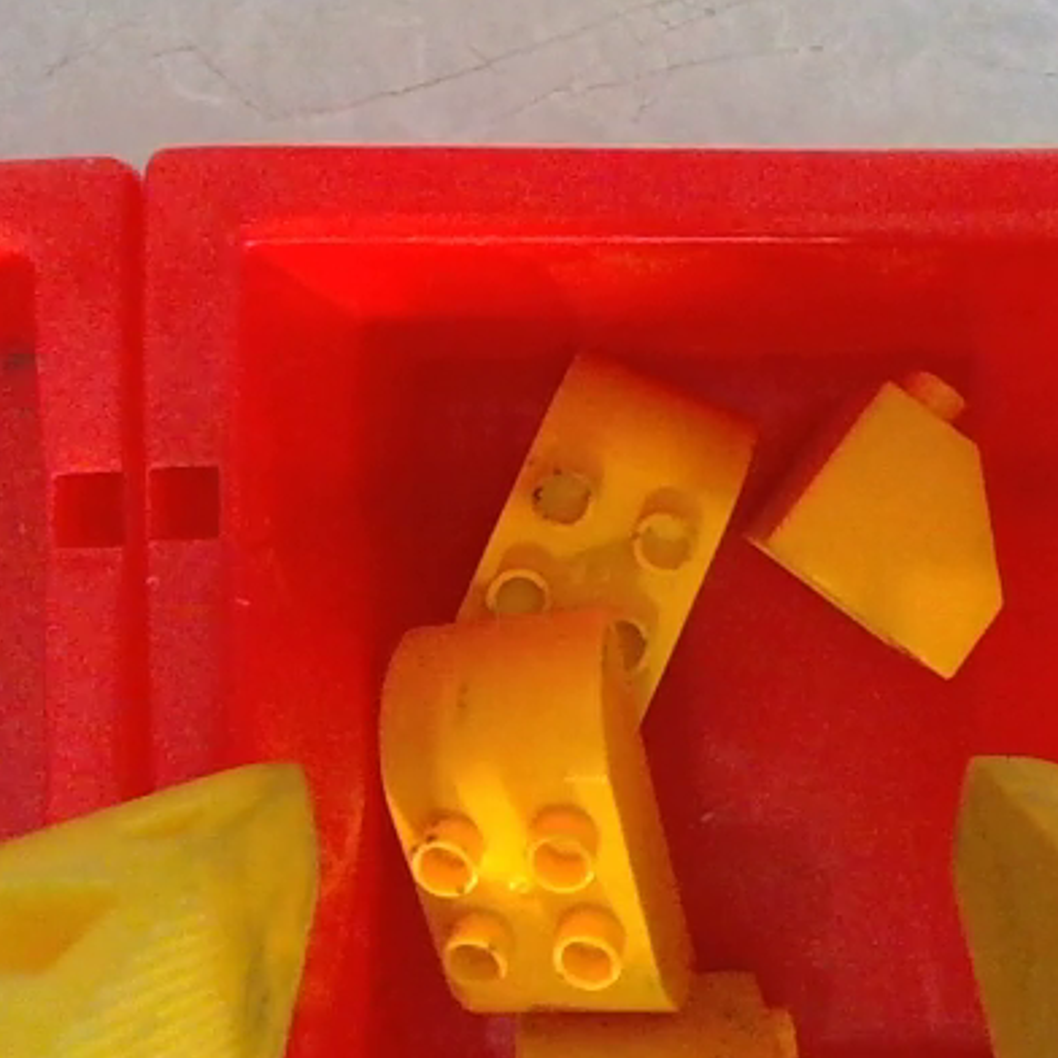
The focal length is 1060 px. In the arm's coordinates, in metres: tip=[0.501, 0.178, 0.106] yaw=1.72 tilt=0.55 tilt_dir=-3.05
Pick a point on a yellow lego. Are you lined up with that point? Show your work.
Yellow lego: pixel (516, 784)
Spot straight below the gripper: (619, 718)
Gap right in the picture ≈ -0.014 m
Gap up in the picture ≈ -0.009 m
Picture right, in the arm's axes = (cos(yaw), sin(yaw)) = (cos(1.72), sin(1.72)) = (-0.149, 0.989)
Picture up, in the arm's axes = (-sin(yaw), cos(yaw)) = (-0.989, -0.149)
Move = gap right · picture right + gap up · picture up = -0.014 · (-0.149, 0.989) + (-0.009) · (-0.989, -0.149) = (0.011, -0.013) m
New position = tip + move = (0.501, 0.178) + (0.011, -0.013) = (0.512, 0.165) m
Distance to move = √(0.011² + (-0.013)²) = 0.017 m
Lined up (within 0.02 m)? 0.017 < 0.02, so yes
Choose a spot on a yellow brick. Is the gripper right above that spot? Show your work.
Yellow brick: pixel (878, 524)
Spot straight below the gripper: (619, 718)
Gap right in the picture ≈ 0.036 m
Gap up in the picture ≈ 0.025 m
Picture right, in the arm's axes = (cos(yaw), sin(yaw)) = (cos(1.72), sin(1.72)) = (-0.149, 0.989)
Picture up, in the arm's axes = (-sin(yaw), cos(yaw)) = (-0.989, -0.149)
Move = gap right · picture right + gap up · picture up = 0.036 · (-0.149, 0.989) + 0.025 · (-0.989, -0.149) = (-0.030, 0.032) m
New position = tip + move = (0.501, 0.178) + (-0.030, 0.032) = (0.471, 0.210) m
Distance to move = √((-0.030)² + 0.032²) = 0.044 m
Lined up (within 0.02 m)? 0.044 ≥ 0.02, so no
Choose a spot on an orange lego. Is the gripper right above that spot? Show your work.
Orange lego: pixel (732, 1005)
Spot straight below the gripper: (619, 718)
Gap right in the picture ≈ 0.017 m
Gap up in the picture ≈ -0.047 m
Picture right, in the arm's axes = (cos(yaw), sin(yaw)) = (cos(1.72), sin(1.72)) = (-0.149, 0.989)
Picture up, in the arm's axes = (-sin(yaw), cos(yaw)) = (-0.989, -0.149)
Move = gap right · picture right + gap up · picture up = 0.017 · (-0.149, 0.989) + (-0.047) · (-0.989, -0.149) = (0.044, 0.024) m
New position = tip + move = (0.501, 0.178) + (0.044, 0.024) = (0.545, 0.202) m
Distance to move = √(0.044² + 0.024²) = 0.050 m
Lined up (within 0.02 m)? 0.050 ≥ 0.02, so no
